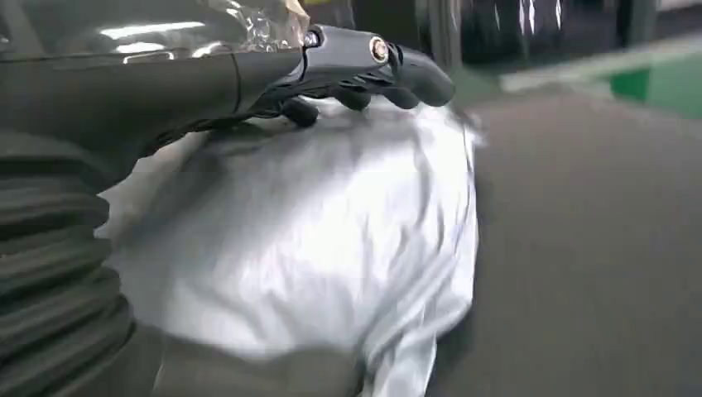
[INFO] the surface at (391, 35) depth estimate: 30.1 cm
